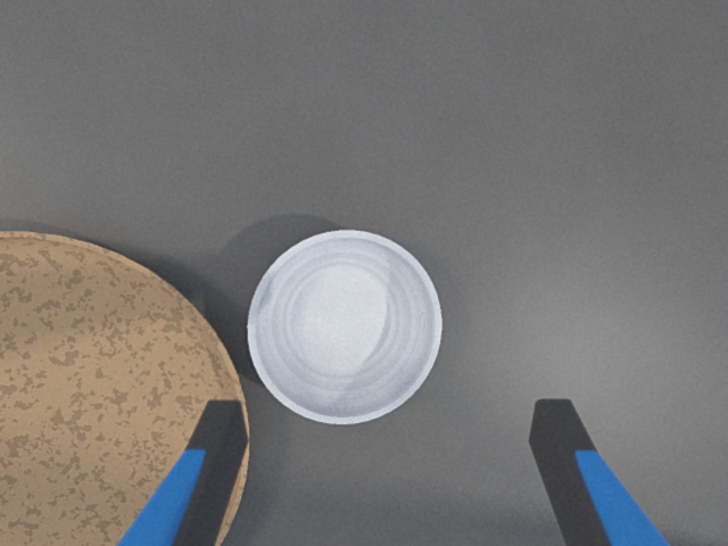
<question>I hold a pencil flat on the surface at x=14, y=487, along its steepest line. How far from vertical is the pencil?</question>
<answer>~90 deg.</answer>
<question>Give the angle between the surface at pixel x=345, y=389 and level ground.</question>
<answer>~44 deg.</answer>
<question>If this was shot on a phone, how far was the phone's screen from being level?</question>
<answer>~10 deg.</answer>
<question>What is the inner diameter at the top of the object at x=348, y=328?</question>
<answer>~3.0 in.</answer>
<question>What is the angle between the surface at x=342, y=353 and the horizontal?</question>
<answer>~0 deg.</answer>
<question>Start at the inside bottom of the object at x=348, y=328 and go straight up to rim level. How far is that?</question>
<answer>~0.9 in.</answer>
